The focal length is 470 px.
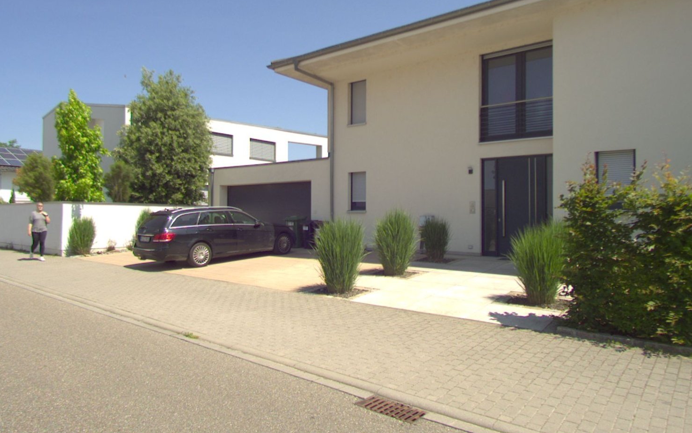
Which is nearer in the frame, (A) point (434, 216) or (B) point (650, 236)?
(B) point (650, 236)

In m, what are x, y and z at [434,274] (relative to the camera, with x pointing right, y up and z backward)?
(1.81, -1.16, -9.95)

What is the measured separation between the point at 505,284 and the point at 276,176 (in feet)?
33.1

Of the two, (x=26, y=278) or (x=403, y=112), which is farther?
(x=403, y=112)

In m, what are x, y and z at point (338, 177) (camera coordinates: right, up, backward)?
(-0.25, 1.22, -15.31)

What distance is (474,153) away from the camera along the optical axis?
1267cm

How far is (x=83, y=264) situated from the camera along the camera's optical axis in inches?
501

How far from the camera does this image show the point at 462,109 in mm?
12871

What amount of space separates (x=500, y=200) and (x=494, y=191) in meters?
0.30

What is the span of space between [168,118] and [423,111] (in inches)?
417

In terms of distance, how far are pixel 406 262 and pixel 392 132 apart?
17.5 feet

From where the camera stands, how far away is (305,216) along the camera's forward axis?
1659 centimetres

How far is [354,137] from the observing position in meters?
14.9

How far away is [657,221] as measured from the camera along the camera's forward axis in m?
5.78

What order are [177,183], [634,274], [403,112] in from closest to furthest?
[634,274] < [403,112] < [177,183]

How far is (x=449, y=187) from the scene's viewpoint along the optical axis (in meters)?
13.1

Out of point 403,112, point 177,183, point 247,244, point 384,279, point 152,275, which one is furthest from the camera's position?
point 177,183

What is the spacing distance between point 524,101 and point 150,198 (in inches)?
530

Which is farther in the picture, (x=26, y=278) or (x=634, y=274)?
(x=26, y=278)

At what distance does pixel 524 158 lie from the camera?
1211 centimetres

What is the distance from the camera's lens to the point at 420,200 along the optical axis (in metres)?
13.6

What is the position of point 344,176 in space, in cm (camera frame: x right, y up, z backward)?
(-6, 126, -1517)

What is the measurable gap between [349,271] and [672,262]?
458 cm
